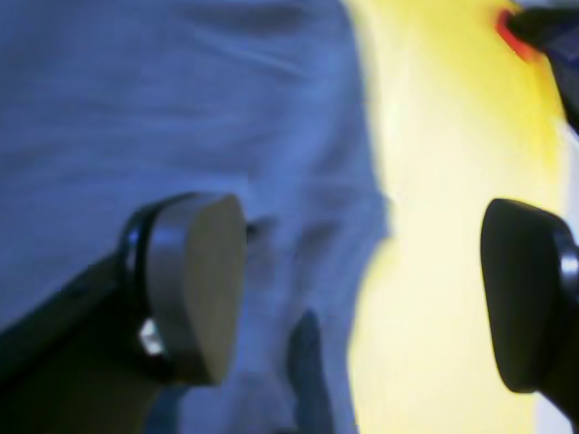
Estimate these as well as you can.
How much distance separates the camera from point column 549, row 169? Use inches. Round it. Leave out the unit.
17
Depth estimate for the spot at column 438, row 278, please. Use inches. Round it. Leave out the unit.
12
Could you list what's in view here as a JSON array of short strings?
["blue fabric", "yellow surface", "two dark gripper fingers", "small red object, partly in view"]
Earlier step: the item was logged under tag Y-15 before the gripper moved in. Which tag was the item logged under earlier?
Tag Y-15.
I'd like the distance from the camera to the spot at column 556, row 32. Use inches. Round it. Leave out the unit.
16
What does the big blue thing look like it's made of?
It seems to be made of soft woven fabric, possibly denim.
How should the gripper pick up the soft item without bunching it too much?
Pinch an edge and lift slowly.
